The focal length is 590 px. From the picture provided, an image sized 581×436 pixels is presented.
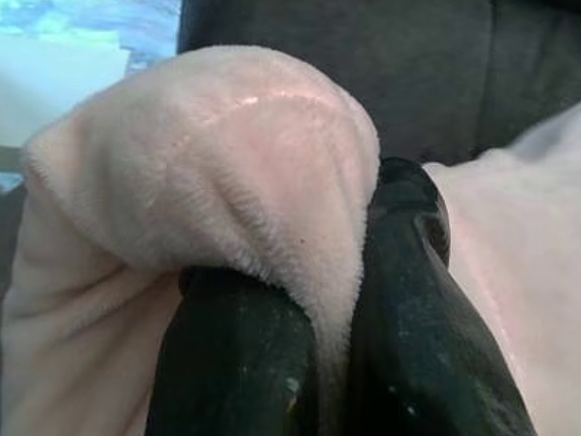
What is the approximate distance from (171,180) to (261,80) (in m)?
0.016

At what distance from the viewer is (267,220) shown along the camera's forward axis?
0.194 ft

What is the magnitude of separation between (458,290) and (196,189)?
2.9 cm

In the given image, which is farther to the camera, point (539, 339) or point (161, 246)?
point (539, 339)

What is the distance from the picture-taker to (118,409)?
103 mm

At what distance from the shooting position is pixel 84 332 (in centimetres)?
10.2

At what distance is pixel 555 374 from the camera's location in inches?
4.22

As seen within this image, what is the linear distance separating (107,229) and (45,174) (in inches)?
0.52

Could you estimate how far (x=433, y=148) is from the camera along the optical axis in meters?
0.511

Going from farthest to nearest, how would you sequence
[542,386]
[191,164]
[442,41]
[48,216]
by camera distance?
[442,41] > [542,386] > [48,216] > [191,164]

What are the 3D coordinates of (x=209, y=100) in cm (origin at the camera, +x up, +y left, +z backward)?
(1.3, 0.9, -6.4)

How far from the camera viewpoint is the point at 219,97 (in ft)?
0.210

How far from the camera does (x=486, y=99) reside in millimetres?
499

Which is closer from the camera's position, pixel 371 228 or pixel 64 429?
pixel 371 228

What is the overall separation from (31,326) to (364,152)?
0.236 feet

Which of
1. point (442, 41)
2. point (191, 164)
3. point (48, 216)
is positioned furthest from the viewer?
point (442, 41)

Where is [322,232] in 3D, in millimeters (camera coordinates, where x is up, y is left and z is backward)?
(-1, -3, -61)

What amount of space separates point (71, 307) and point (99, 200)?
37 mm

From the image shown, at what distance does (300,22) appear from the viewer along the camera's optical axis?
19.51 inches

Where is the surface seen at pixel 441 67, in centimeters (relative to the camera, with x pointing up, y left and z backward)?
(13.0, -12.9, -49.5)

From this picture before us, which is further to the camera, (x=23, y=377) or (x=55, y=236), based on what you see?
(x=23, y=377)

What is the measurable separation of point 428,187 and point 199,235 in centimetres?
3.8

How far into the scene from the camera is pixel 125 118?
0.067 meters
